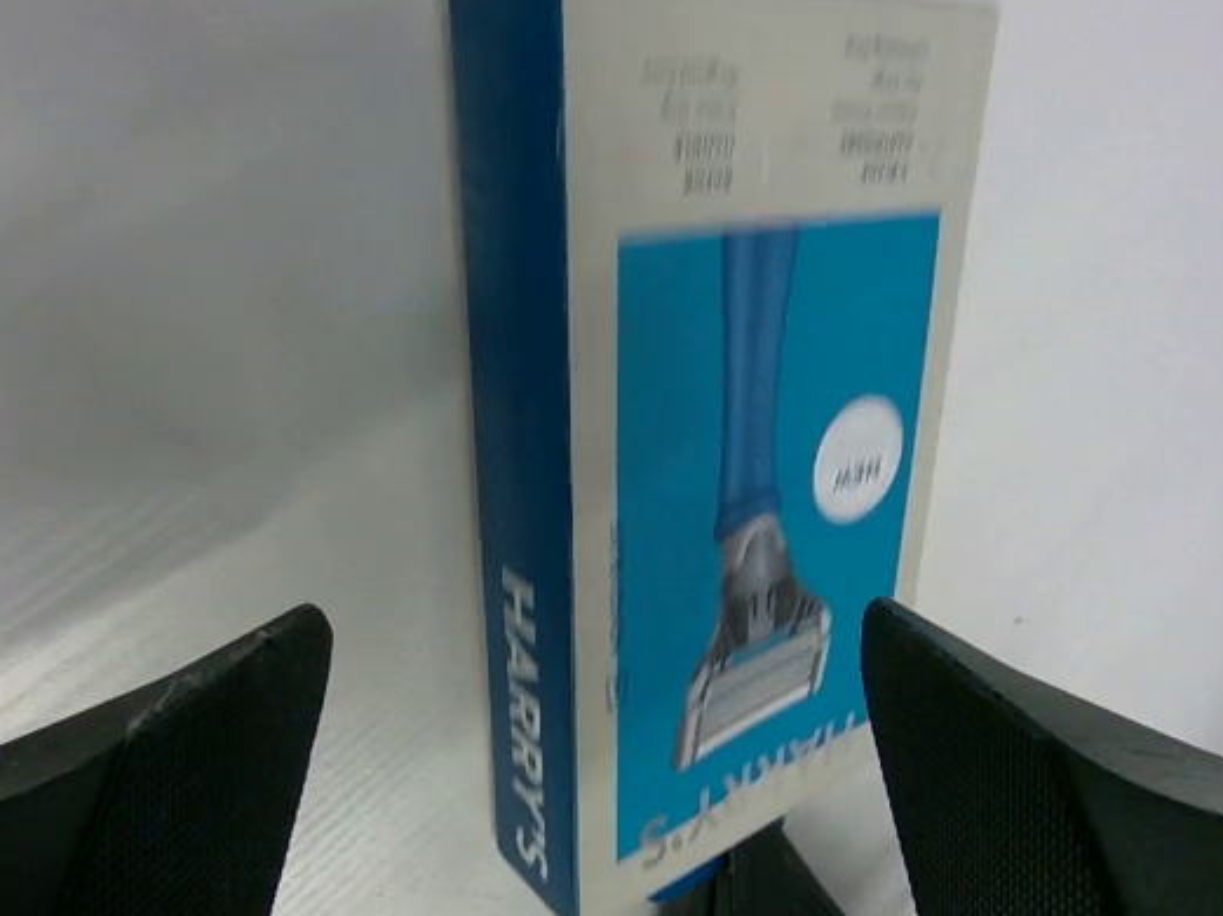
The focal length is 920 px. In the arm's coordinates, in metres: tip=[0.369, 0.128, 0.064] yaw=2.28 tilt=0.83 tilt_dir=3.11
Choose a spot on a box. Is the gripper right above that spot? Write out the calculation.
Box: pixel (714, 160)
Spot straight below the gripper: (430, 532)
Gap right in the image ≈ 0.038 m
Gap up in the image ≈ 0.072 m
Image right, in the arm's axes = (cos(yaw), sin(yaw)) = (cos(2.28), sin(2.28)) = (-0.651, 0.759)
Image up, in the arm's axes = (-sin(yaw), cos(yaw)) = (-0.759, -0.651)
Move = gap right * image right + gap up * image up = 0.038 * (-0.651, 0.759) + 0.072 * (-0.759, -0.651) = (-0.079, -0.018) m
New position = tip + move = (0.369, 0.128) + (-0.079, -0.018) = (0.290, 0.110) m
Distance to move = sqrt((-0.079)^2 + (-0.018)^2) = 0.081 m
Lined up (within 0.02 m)? 0.081 >= 0.02, so no
